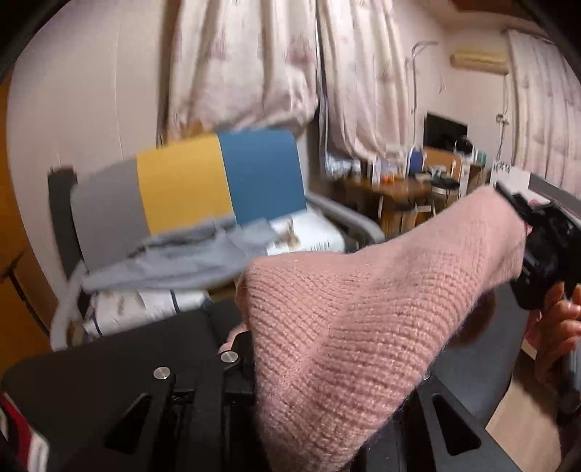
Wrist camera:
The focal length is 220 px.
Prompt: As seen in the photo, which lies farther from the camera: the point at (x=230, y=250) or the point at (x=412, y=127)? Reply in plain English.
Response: The point at (x=412, y=127) is further.

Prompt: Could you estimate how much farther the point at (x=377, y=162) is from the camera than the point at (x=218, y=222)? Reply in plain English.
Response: Just about 16.3 inches.

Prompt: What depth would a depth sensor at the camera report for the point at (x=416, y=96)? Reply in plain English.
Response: Roughly 53.0 inches from the viewpoint.

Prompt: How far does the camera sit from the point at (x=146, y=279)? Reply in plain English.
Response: The depth is 25.3 inches.

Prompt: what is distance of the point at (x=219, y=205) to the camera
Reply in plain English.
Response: 35.9 inches or so.

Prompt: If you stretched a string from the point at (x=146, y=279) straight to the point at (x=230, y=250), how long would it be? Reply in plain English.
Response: Best guess: 12.7 inches.

